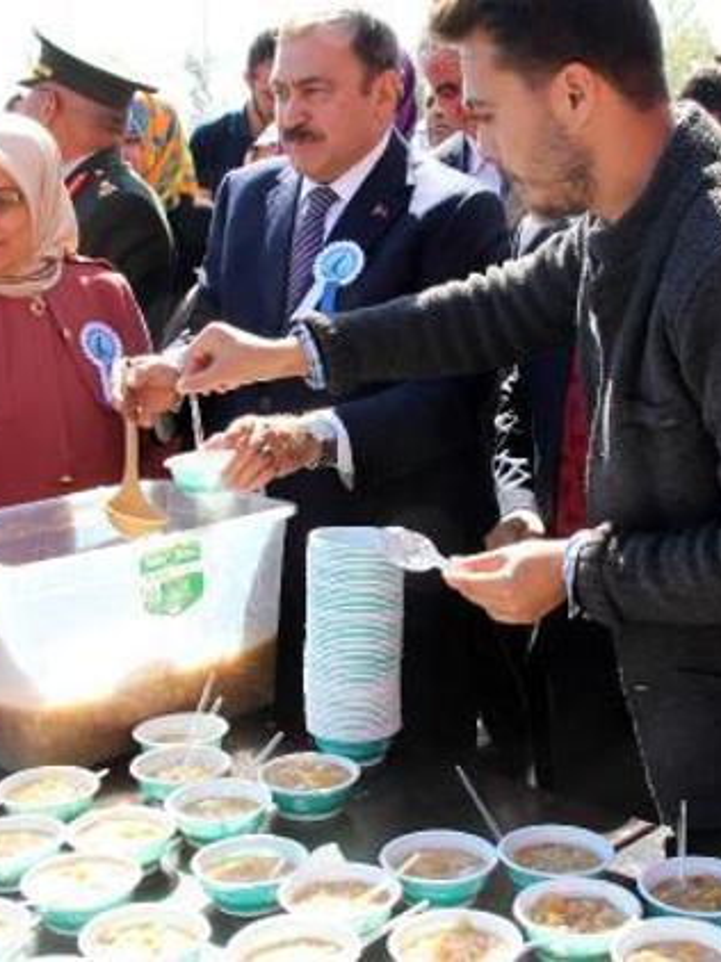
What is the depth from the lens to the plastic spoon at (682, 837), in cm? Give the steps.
Edges: (681, 800), (681, 885)
Real span across the line of sight ~ 9.8 cm
Span in the image = 885 - 800 = 85 px
Focal length ~ 1360 px
Distance from the camera = focal length * real span / span in the image = 1360 * 9.8 / 85 = 156.8 cm
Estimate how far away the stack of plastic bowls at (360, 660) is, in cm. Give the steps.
Edges: (355, 526), (351, 758)
Real span across the line of sight ~ 31.7 cm
Span in the image = sqrt((355 - 351)**2 + (758 - 526)**2) = 232 px
Distance from the camera = focal length * real span / span in the image = 1360 * 31.7 / 232 = 185.8 cm
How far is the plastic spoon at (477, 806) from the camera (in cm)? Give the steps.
Edges: (456, 765), (500, 840)
Real span across the line of sight ~ 11.0 cm
Span in the image = sqrt((500 - 456)**2 + (840 - 765)**2) = 87 px
Distance from the camera = focal length * real span / span in the image = 1360 * 11.0 / 87 = 172.0 cm
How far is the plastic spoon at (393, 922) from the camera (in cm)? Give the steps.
Edges: (364, 943), (429, 901)
Real span across the line of sight ~ 8.3 cm
Span in the image = sqrt((429 - 364)**2 + (943 - 901)**2) = 77 px
Distance from the camera = focal length * real span / span in the image = 1360 * 8.3 / 77 = 146.6 cm
